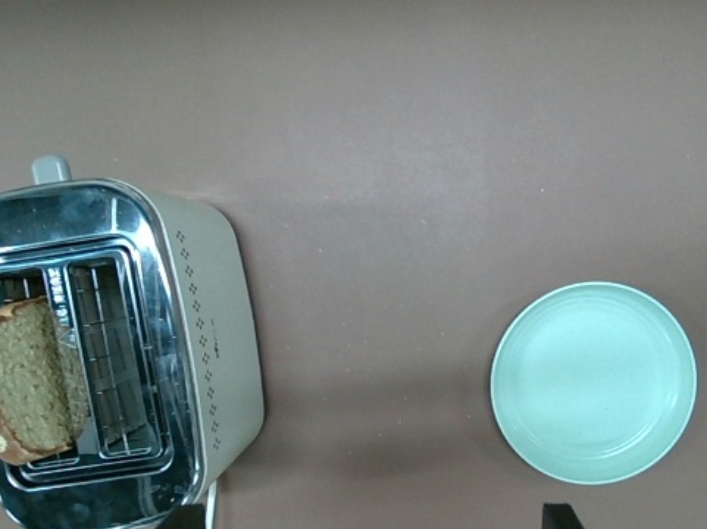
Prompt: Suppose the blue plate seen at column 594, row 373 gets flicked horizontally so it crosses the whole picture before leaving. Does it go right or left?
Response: Left

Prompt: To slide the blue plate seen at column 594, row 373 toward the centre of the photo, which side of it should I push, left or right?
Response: Right

